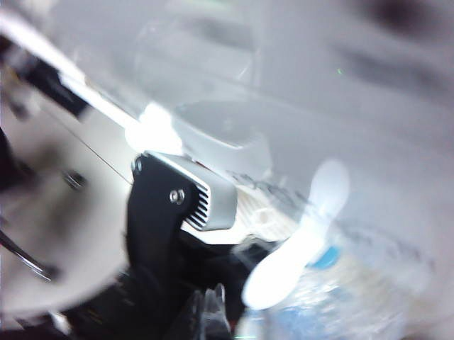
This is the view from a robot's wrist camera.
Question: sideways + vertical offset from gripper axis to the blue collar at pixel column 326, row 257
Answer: 5.7 cm to the right, then 4.4 cm down

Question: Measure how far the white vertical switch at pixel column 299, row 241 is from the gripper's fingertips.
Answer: 7.6 cm

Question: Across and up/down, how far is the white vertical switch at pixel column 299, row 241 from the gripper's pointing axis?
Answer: 4.1 cm to the right, then 3.2 cm down

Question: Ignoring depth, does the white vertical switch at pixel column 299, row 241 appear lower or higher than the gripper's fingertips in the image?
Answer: higher

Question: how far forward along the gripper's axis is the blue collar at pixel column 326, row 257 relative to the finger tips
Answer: 5.7 cm

